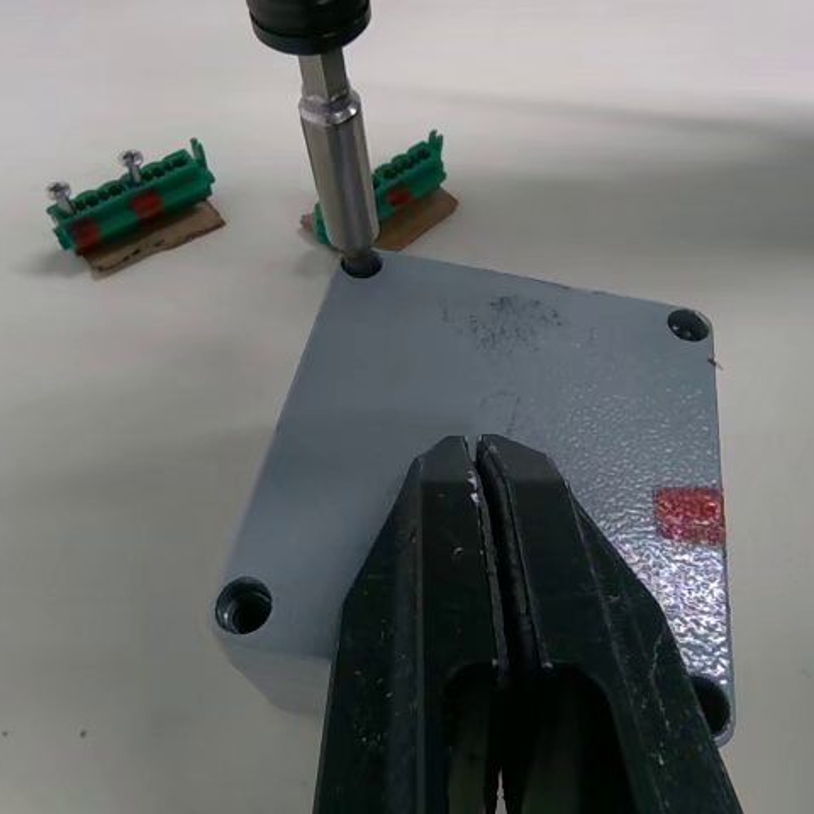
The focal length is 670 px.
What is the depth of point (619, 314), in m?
0.121
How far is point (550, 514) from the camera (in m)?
0.076
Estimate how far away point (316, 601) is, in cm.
8.9
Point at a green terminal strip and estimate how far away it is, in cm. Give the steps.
Position in the image: (177, 182)
Opposite edges: (56, 236), (206, 165)
Span in the image = √((206 - 56)² + (236 - 165)²) = 166 px
Actual span ≈ 4.9 cm
Depth = focal length × actual span / span in the image = 670 × 4.9 / 166 = 19.8 cm
